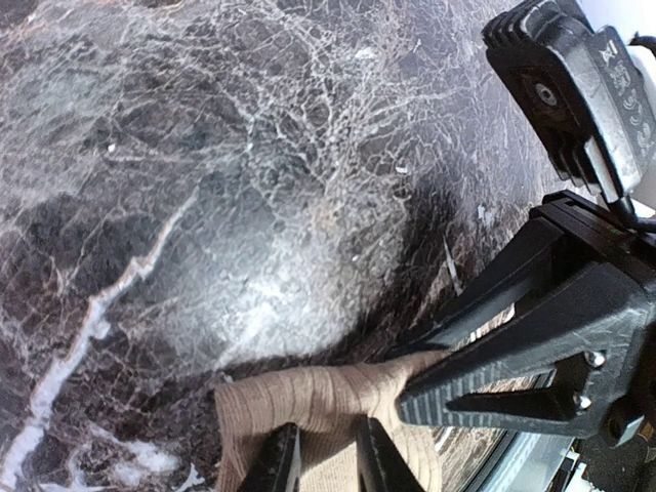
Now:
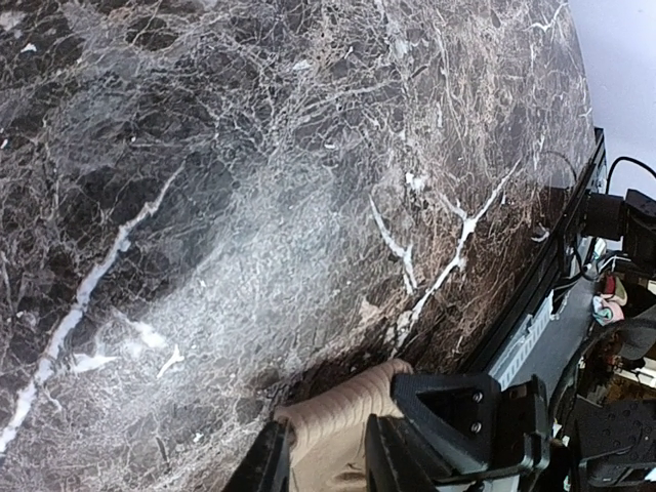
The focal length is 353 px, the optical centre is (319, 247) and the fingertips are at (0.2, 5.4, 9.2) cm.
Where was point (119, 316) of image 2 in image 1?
[101, 434]
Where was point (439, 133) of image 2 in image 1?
[505, 156]
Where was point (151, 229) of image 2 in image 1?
[143, 301]
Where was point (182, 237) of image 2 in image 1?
[196, 312]
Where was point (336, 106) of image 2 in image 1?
[408, 114]
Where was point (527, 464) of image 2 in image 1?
out of view
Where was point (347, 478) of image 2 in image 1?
out of view
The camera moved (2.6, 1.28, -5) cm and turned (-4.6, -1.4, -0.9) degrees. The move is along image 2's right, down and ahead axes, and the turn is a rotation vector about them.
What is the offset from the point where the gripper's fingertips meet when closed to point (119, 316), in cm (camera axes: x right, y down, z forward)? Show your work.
In image 1: (101, 434)
Lens distortion: too large to triangulate
Estimated depth: about 12.2 cm
Right of the camera: about -7.9 cm
Down from the camera: about 2.7 cm
From the fingertips = (right, down, depth) - fingertips = (-7.9, 2.7, 12.2) - (0.2, 5.4, 9.2) = (-8.1, -2.7, 3.0) cm
Is that point where the fingertips would close? no
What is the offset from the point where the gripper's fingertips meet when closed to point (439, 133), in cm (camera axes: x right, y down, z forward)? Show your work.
In image 1: (505, 156)
Lens distortion: too large to triangulate
Estimated depth: about 20.4 cm
Right of the camera: about 7.5 cm
Down from the camera: about -7.1 cm
From the fingertips = (right, down, depth) - fingertips = (7.5, -7.1, 20.4) - (0.2, 5.4, 9.2) = (7.3, -12.5, 11.2) cm
Is that point where the fingertips would close? no
